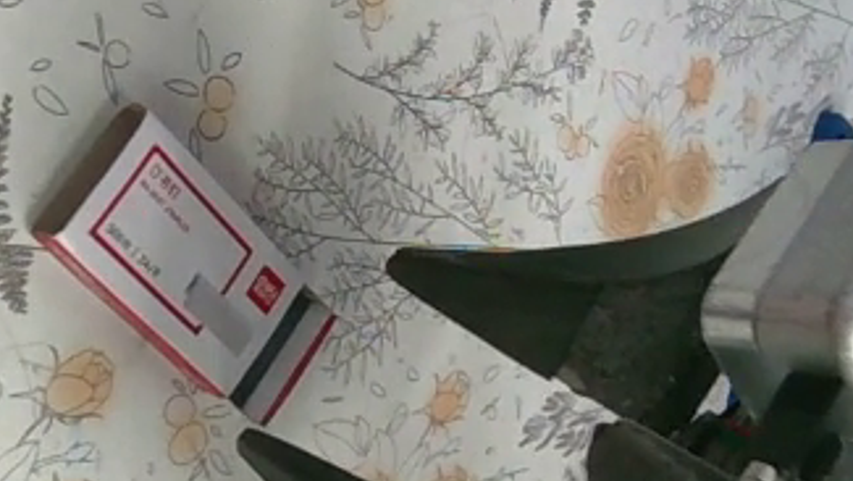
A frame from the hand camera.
Can you estimate how wide the white-and-red box at pixel (x=137, y=224) actually is? Answer in millimetres. Answer: About 40 millimeters
Quick one: depth of the white-and-red box at pixel (x=137, y=224)? Answer in millimetres. Answer: About 265 millimeters
